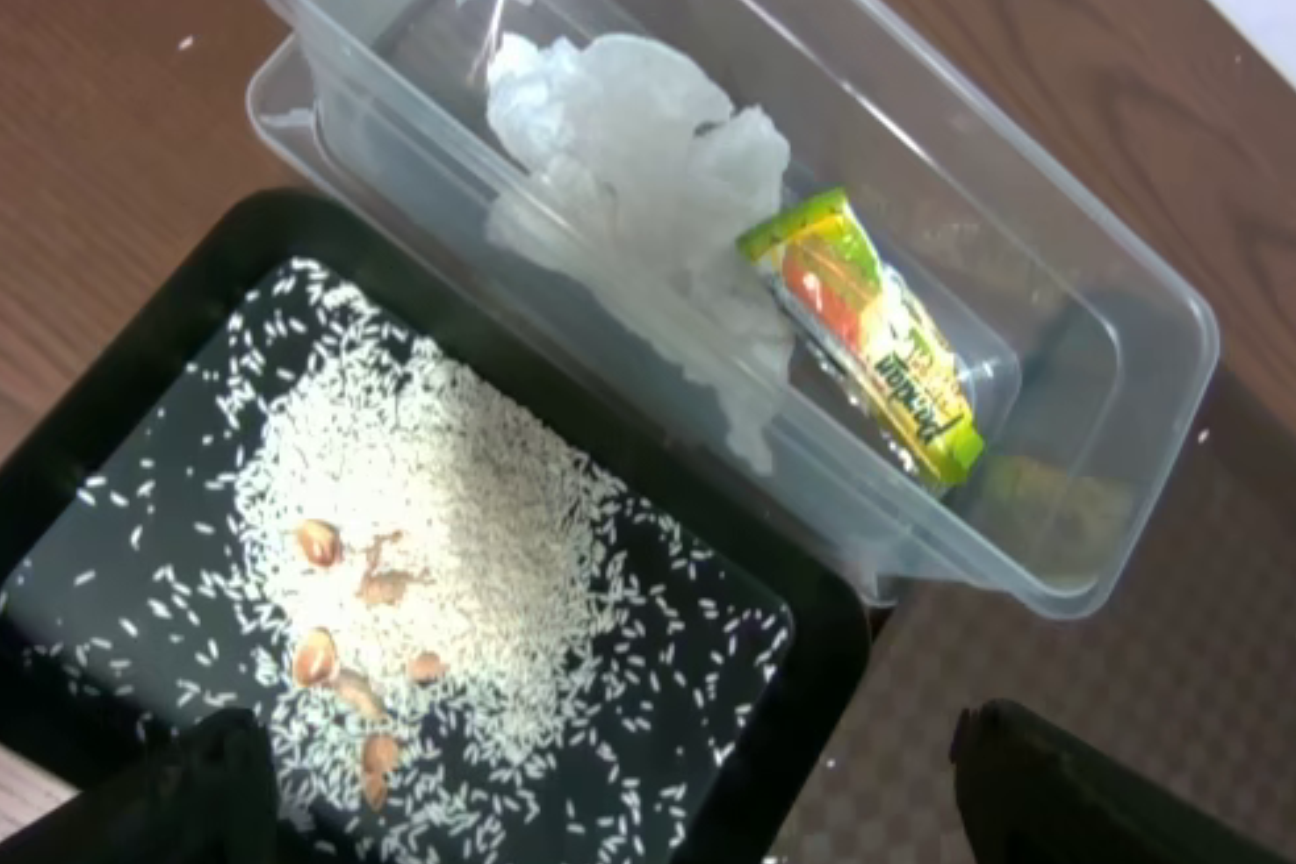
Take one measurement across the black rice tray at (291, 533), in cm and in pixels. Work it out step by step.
Real size ≈ 28.6 cm
Edge pixels: (58, 405), (766, 849)
Size in the image = √((766 - 58)² + (849 - 405)²) = 836 px
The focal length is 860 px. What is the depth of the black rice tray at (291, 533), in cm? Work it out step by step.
Depth = focal length · real size / size in the image = 860 · 28.6 / 836 = 29.4 cm
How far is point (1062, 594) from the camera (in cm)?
26.7
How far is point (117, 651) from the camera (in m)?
0.281
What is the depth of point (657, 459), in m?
0.336
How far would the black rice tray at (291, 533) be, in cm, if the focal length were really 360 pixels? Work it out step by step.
Depth = focal length · real size / size in the image = 360 · 28.6 / 836 = 12.3 cm
